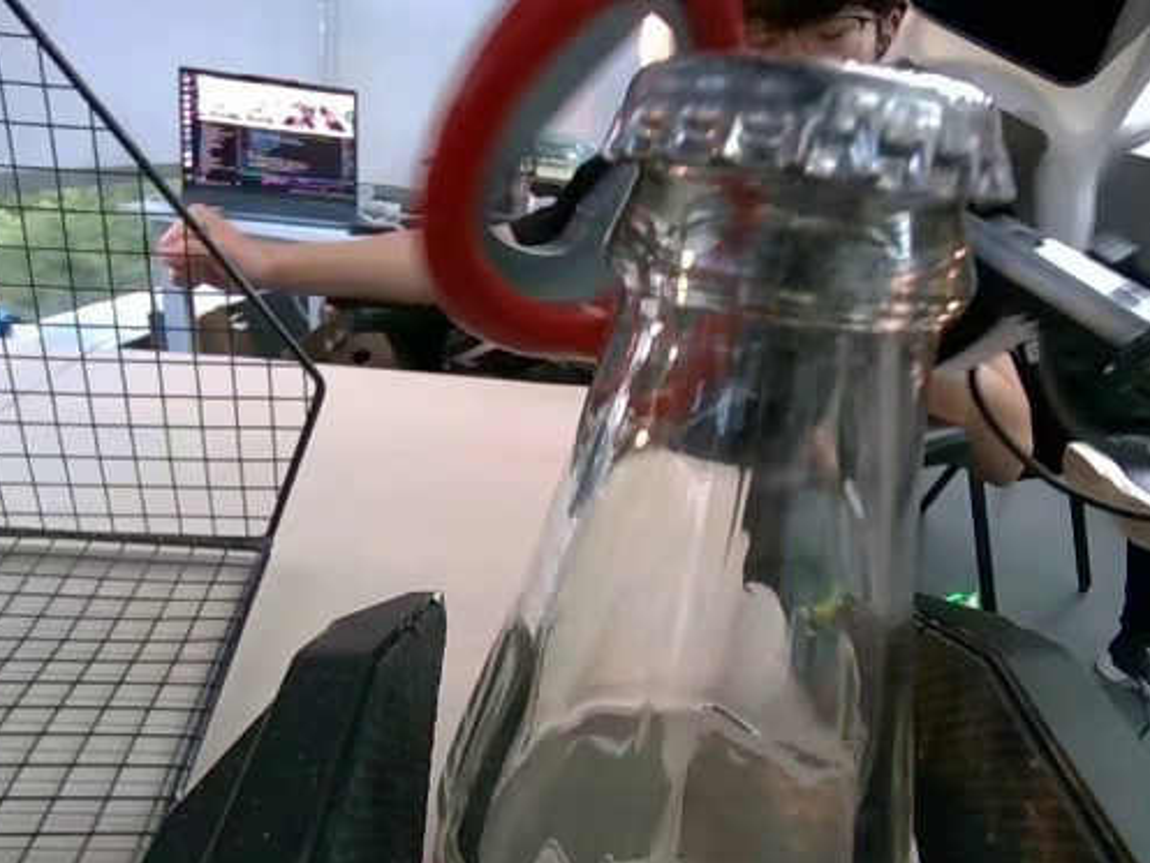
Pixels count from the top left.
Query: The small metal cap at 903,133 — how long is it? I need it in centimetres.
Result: 3.0
